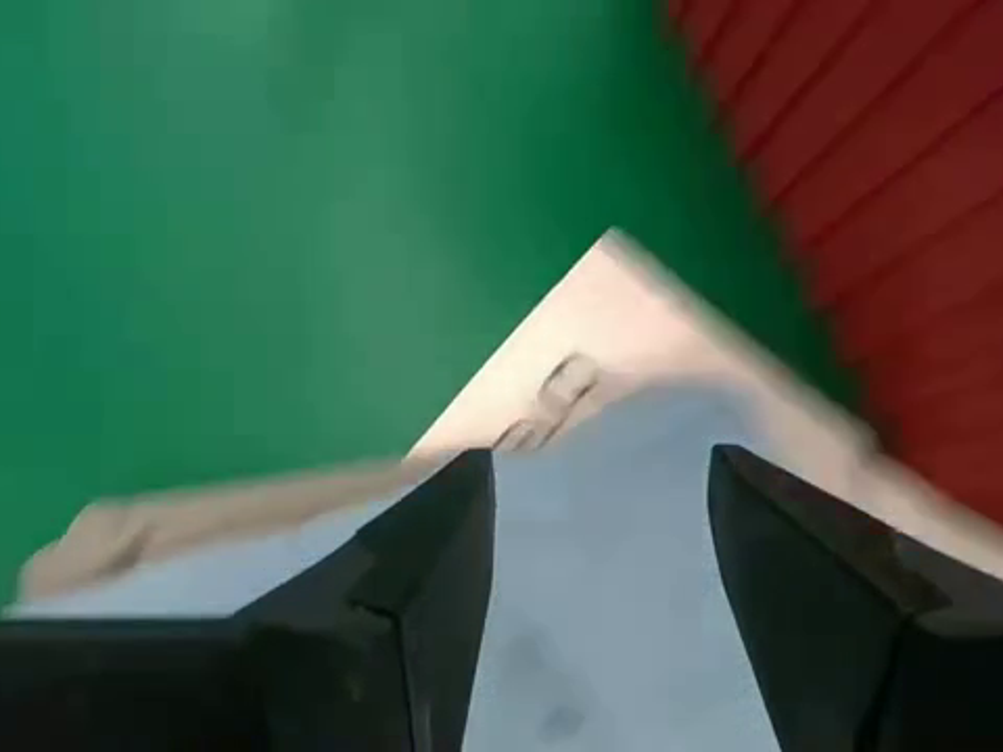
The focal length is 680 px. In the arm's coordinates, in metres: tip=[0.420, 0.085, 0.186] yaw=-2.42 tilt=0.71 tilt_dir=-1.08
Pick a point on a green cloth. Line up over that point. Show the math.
Green cloth: pixel (235, 207)
Where the gripper would land: (471, 563)
Error right in the image ~ -0.116 m
Error up in the image ~ 0.156 m
Image right, in the arm's axes = (cos(yaw), sin(yaw)) = (cos(-2.42), sin(-2.42)) = (-0.751, -0.661)
Image up, in the arm's axes = (-sin(yaw), cos(yaw)) = (0.661, -0.751)
Move = error right * image right + error up * image up = -0.116 * (-0.751, -0.661) + 0.156 * (0.661, -0.751) = (0.190, -0.040) m
New position = tip + move = (0.420, 0.085) + (0.190, -0.040) = (0.610, 0.045) m
Length of the move = sqrt(0.190**2 + (-0.040)**2) = 0.194 m
Lined up to begin with (within 0.02 m)? 0.194 >= 0.02, so no
